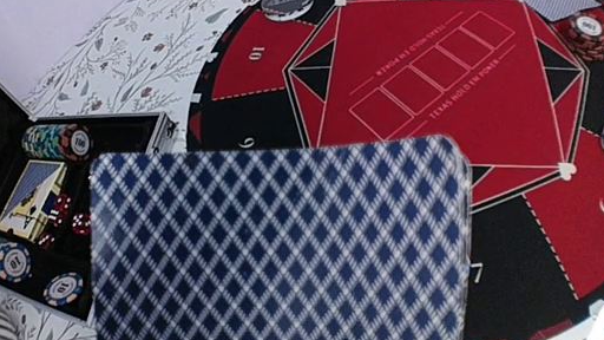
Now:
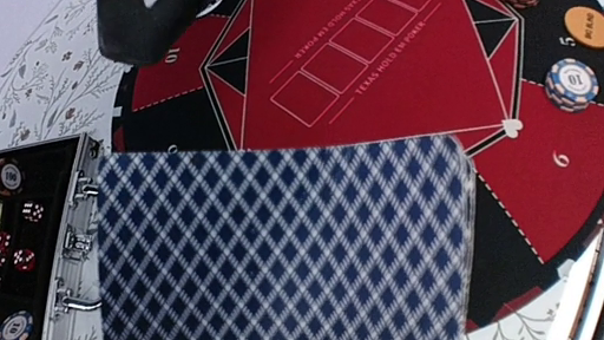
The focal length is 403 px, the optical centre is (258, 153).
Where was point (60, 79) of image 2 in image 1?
[139, 58]
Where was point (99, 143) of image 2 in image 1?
[175, 124]
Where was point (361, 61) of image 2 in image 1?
[437, 88]
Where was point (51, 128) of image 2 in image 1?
[125, 103]
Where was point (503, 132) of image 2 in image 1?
[558, 174]
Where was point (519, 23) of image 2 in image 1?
[585, 74]
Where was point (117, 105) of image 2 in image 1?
[196, 92]
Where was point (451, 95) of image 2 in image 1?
[515, 132]
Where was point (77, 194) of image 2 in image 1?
hidden
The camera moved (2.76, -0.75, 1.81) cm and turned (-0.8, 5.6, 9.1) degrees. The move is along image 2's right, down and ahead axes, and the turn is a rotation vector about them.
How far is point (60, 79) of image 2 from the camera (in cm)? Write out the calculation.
Same point in image 1: (139, 58)
Lens distortion: too large to triangulate
Estimated depth: about 45.0 cm
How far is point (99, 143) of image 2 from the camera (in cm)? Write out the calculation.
Same point in image 1: (175, 124)
Lens distortion: too large to triangulate
Estimated depth: about 37.1 cm
